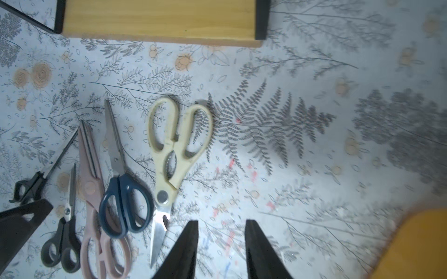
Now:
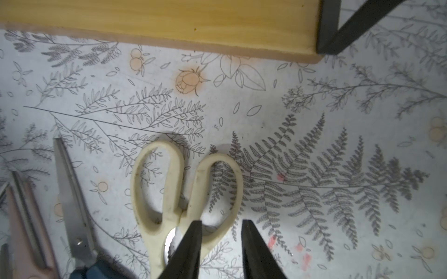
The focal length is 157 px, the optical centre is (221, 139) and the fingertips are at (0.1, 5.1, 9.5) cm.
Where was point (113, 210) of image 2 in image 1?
[136, 143]
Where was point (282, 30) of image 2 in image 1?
[236, 27]
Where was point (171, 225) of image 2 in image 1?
[169, 147]
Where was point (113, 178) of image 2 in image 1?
[136, 124]
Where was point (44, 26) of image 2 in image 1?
[103, 34]
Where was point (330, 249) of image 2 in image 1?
[270, 168]
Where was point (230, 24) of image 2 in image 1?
[206, 25]
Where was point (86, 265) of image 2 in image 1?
[120, 174]
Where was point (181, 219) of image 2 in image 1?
[175, 143]
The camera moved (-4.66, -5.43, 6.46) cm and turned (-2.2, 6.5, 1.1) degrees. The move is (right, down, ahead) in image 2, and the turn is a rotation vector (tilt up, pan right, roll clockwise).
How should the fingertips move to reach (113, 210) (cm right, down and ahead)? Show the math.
Match in image 1: (136, 143)
Lens distortion: small
With the camera's turn undone = (136, 143) rotated by (2.2, -6.5, -1.1) degrees = (111, 139)
Shift in y = 139 − 210 = -71 px
Pixels from centre = 139 − 139 = 0 px
Depth = (focal length × move down − pixels from centre × move ahead) ÷ shift = (157 × (-5.43) − 0 × 6.46) ÷ (-71) = (-852.51 − 0) ÷ (-71) = -852.51 ÷ (-71) = 12.0 cm
Right of the camera ≈ -8.2 cm
Down from the camera ≈ 5.1 cm
Offset = (right, down, depth) − fingertips = (-8.2, 5.1, 12.0) − (0.1, 5.1, 9.5) = (-8.3, 0.0, 2.5) cm
Between the fingers? no
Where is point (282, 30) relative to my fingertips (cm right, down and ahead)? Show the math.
Match in image 1: (236, 27)
Lens distortion: small
With the camera's turn undone = (236, 27) rotated by (2.2, -6.5, -1.1) degrees = (216, 18)
Shift in x = 216 − 282 = -66 px
Pixels from centre = 216 − 221 = -5 px
Depth = (focal length × move right − pixels from centre × move ahead) ÷ shift = (157 × (-4.66) − (-5) × 6.46) ÷ (-66) = (-731.62 − (-32.3)) ÷ (-66) = -699.32 ÷ (-66) = 10.6 cm
Right of the camera ≈ 4.1 cm
Down from the camera ≈ -6.9 cm
Offset = (right, down, depth) − fingertips = (4.1, -6.9, 10.6) − (0.1, 5.1, 9.5) = (4.0, -12.0, 1.1) cm
Between the fingers? no
